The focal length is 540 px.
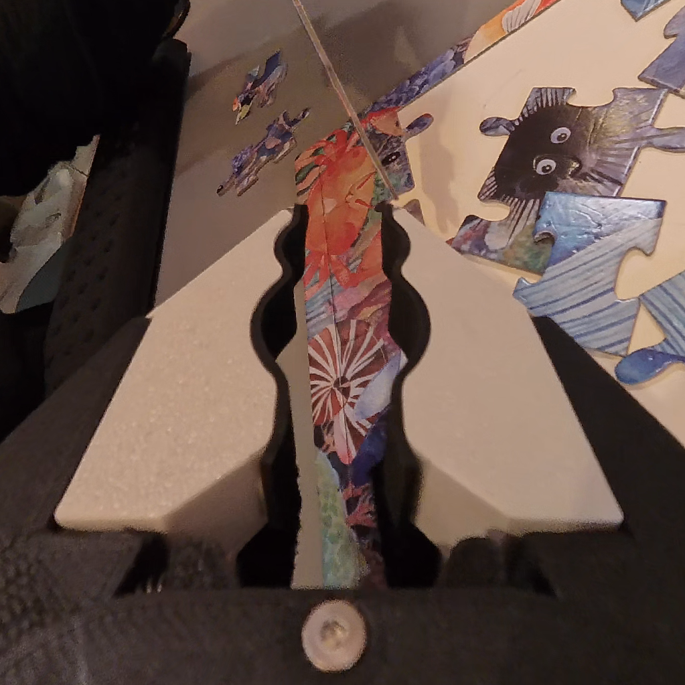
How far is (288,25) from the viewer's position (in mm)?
333

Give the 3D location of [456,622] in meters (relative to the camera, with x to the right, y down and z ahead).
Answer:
(0.011, 0.025, 0.055)

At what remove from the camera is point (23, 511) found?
67mm

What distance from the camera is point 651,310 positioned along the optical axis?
0.143 meters

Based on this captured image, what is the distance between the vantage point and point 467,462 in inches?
2.86

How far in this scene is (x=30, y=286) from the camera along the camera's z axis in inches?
27.61

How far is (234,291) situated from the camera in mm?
99

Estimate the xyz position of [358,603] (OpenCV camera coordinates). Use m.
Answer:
(0.002, 0.024, 0.056)

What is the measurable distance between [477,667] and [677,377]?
0.361ft

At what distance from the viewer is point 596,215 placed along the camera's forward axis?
6.25 inches

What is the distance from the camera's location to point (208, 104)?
0.371 meters

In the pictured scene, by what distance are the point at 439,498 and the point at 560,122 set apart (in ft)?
0.505

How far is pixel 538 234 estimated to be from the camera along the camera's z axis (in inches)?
6.68

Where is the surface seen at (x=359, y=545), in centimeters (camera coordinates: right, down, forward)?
(0.5, 6.1, 17.9)
